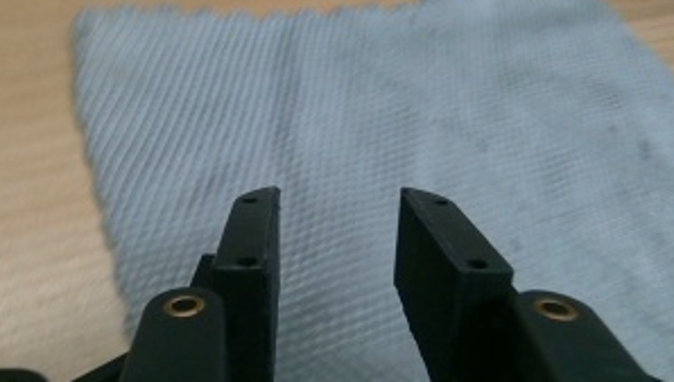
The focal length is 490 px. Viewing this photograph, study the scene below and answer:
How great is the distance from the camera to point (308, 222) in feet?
0.48

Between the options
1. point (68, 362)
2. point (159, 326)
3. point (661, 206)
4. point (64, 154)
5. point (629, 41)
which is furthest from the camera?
point (629, 41)

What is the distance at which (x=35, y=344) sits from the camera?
0.359ft

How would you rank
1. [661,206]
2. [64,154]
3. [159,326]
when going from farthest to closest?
[661,206] → [64,154] → [159,326]

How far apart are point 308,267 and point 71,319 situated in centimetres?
6.3

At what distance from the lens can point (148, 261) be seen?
0.415 ft

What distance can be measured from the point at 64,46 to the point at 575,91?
0.642 ft

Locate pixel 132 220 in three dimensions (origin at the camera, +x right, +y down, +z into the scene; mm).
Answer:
(-57, 8, 133)

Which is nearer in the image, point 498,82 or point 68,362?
point 68,362

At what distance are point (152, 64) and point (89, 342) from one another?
96 mm

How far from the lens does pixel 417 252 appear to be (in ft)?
0.30

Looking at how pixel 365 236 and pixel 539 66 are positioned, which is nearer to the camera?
pixel 365 236

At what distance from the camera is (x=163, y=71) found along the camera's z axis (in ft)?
0.54

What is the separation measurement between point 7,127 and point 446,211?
0.424 feet

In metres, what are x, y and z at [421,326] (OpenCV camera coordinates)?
(0.015, 0.024, 0.087)

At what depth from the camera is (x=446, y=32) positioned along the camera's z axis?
21.2 cm

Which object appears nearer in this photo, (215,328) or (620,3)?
(215,328)

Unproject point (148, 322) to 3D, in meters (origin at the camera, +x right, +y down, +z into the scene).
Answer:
(-0.025, 0.017, 0.063)

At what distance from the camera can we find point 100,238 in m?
0.13

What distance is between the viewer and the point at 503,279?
0.07 m

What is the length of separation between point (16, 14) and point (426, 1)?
164 millimetres

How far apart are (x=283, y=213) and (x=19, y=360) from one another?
0.254ft

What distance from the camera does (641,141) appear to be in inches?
7.94
